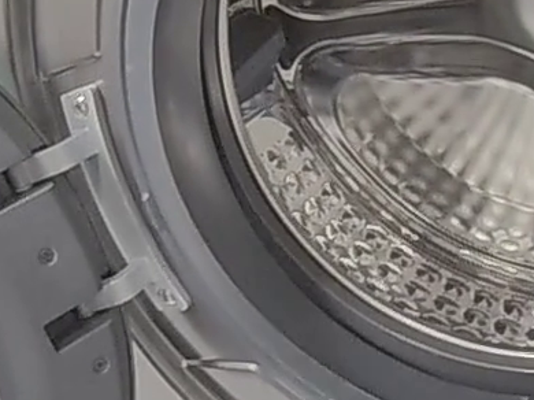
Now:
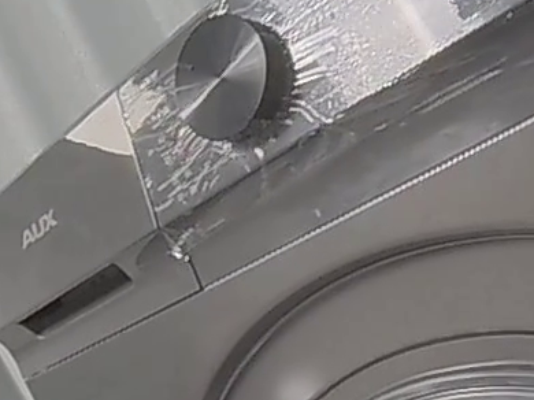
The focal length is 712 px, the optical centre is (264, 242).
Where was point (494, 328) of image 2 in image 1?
out of view
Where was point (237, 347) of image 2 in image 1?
out of view
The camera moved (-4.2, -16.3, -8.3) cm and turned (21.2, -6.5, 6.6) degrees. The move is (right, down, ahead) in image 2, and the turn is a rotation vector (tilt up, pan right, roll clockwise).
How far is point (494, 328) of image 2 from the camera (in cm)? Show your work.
Same point in image 1: out of view, so can't triangulate
Estimated depth: about 31.5 cm
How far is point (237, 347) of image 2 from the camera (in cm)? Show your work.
Same point in image 1: out of view, so can't triangulate
Estimated depth: about 39.0 cm
